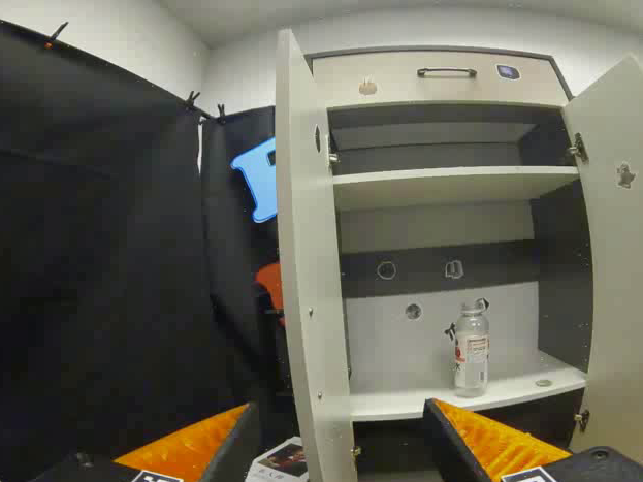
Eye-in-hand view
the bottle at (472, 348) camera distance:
18.6 inches
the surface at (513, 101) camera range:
19.7 inches
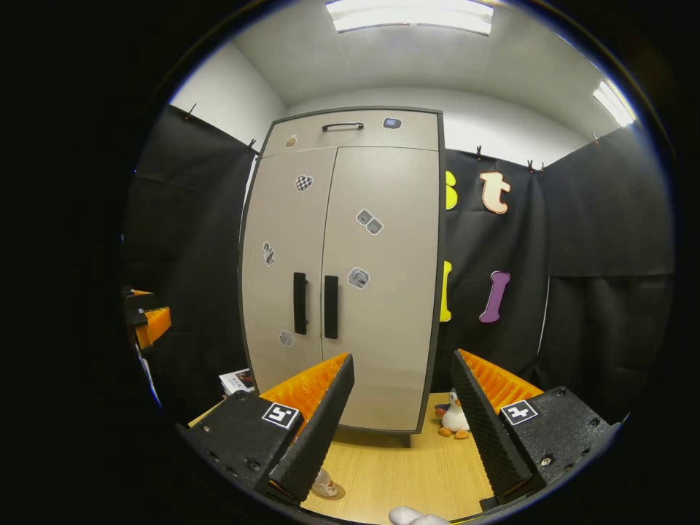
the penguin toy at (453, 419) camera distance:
16.9 inches
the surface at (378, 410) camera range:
16.0 inches
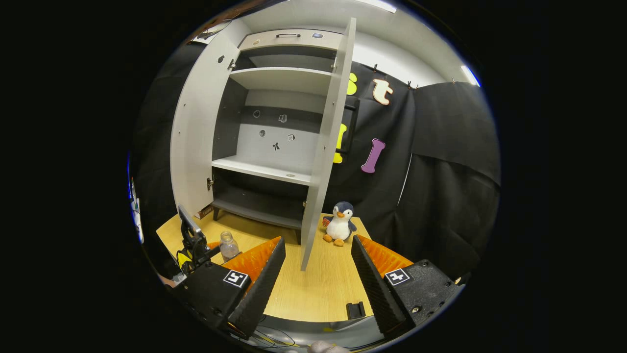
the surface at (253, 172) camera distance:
18.8 inches
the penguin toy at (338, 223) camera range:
24.8 inches
